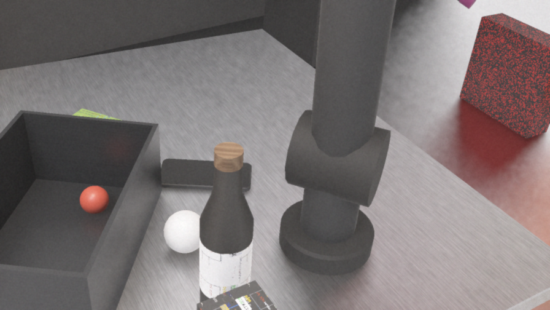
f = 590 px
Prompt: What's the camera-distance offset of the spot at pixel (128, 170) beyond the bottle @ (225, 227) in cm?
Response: 25.9cm

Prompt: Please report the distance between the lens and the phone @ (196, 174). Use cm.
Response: 92.8cm

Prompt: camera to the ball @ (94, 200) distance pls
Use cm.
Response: 81.8cm

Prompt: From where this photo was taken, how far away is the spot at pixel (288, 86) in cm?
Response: 121.5cm

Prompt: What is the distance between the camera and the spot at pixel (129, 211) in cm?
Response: 72.1cm

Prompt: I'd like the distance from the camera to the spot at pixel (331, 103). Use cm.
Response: 65.1cm

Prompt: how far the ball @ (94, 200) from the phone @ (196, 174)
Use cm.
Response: 17.2cm

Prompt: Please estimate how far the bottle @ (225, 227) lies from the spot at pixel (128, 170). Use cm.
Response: 31.3cm

